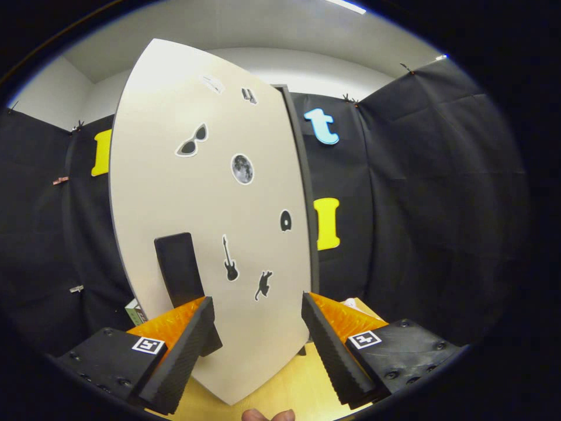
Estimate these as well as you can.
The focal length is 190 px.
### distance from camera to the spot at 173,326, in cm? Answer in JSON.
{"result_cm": 8.2}

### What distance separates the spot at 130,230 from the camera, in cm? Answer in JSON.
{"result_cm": 10.9}

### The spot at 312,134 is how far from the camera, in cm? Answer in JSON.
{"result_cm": 100.5}

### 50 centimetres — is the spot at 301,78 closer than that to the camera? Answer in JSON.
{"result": false}

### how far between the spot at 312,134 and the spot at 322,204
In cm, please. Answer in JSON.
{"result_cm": 45.7}

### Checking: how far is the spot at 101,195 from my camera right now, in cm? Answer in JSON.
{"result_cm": 63.5}

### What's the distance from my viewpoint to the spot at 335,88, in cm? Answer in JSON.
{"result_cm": 106.6}

